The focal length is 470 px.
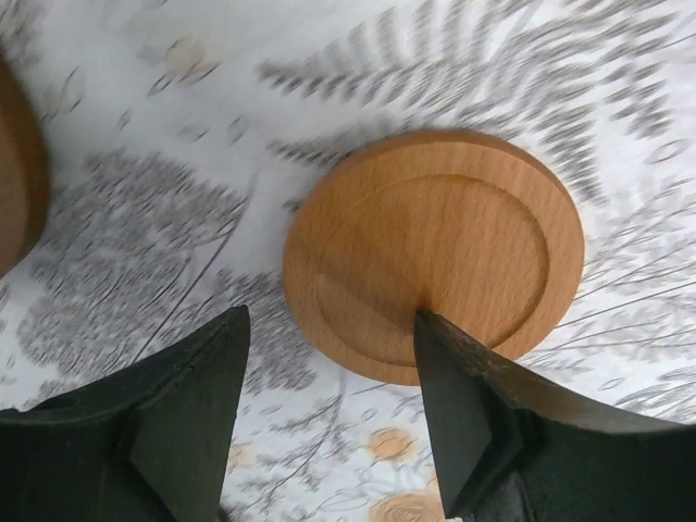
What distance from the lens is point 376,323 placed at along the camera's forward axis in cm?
15.1

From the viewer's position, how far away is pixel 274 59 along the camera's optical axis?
0.12m

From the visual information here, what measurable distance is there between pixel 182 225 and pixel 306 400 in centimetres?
8.4

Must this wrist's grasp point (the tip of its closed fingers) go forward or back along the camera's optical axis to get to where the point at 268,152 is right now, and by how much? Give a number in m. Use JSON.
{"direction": "back", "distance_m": 0.021}

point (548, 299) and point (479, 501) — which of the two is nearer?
point (479, 501)

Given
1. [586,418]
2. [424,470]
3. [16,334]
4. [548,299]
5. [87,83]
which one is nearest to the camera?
[586,418]

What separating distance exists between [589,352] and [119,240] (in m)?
0.16

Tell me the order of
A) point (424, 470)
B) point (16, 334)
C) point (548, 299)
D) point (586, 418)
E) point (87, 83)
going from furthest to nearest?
point (424, 470) → point (16, 334) → point (548, 299) → point (87, 83) → point (586, 418)

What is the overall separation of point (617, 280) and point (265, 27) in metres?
0.13

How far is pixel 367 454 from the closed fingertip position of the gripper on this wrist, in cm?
8.1

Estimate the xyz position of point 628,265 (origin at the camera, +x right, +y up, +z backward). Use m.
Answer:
(0.087, -0.002, -0.146)

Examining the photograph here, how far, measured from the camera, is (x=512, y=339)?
15.2 cm

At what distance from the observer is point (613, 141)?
126mm

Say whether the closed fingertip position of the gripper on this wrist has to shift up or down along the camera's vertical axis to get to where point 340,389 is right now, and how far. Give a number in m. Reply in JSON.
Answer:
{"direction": "down", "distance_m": 0.029}

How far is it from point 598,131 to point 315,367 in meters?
0.12

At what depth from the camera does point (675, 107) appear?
4.75 inches

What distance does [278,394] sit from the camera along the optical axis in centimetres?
18.0

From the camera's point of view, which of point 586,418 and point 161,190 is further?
point 161,190

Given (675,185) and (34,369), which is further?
(34,369)

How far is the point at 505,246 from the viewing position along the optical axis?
136 millimetres

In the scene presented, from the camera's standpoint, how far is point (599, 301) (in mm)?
154

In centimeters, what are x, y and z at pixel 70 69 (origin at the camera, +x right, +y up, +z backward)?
(-7.1, 4.9, -11.7)

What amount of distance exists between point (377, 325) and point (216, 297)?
0.05 meters

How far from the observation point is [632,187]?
13.3cm

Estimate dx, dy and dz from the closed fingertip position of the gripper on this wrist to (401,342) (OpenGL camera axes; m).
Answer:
(0.023, -0.006, -0.006)

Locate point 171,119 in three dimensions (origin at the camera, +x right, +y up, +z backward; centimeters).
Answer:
(-4.7, 3.8, -12.3)

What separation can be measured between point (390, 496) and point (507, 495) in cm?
16.0
